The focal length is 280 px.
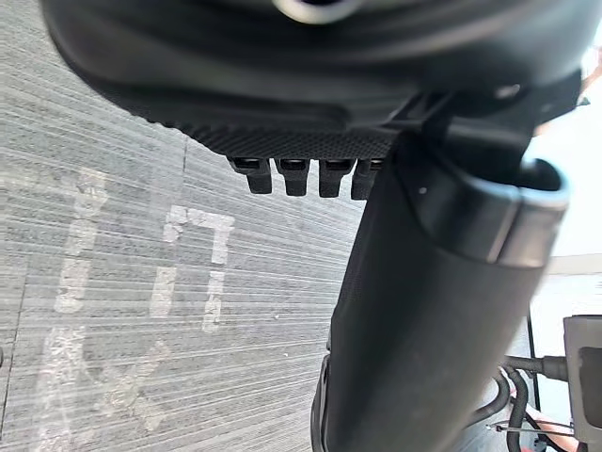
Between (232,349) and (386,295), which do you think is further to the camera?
(232,349)

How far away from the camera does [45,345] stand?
0.471m

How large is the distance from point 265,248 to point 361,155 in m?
0.789

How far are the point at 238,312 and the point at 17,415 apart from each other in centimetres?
43.4

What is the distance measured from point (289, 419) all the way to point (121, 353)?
20.61 inches

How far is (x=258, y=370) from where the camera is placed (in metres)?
0.778

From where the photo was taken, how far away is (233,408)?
71.2 cm

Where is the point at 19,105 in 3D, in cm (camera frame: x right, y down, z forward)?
(-52.8, -23.7, 48.1)

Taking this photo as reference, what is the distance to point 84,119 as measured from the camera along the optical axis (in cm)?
55.2

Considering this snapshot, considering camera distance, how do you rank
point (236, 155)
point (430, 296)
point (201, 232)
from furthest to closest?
point (201, 232) → point (236, 155) → point (430, 296)

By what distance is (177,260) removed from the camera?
0.652 metres

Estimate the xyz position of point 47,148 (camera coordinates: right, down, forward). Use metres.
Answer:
(-0.493, -0.166, 0.505)

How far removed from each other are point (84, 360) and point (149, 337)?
0.111 m

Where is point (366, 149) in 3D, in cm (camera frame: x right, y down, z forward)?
(1.3, -2.3, 7.1)

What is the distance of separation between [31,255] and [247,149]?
61.3 centimetres

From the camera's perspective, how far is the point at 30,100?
49.5 centimetres

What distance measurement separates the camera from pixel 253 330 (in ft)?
2.567

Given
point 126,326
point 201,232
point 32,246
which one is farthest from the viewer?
point 201,232

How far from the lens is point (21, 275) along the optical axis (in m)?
0.460

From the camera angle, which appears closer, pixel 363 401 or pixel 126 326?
pixel 363 401

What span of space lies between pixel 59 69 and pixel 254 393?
852 millimetres

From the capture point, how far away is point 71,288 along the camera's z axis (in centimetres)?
50.7

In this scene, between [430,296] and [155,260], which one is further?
[155,260]
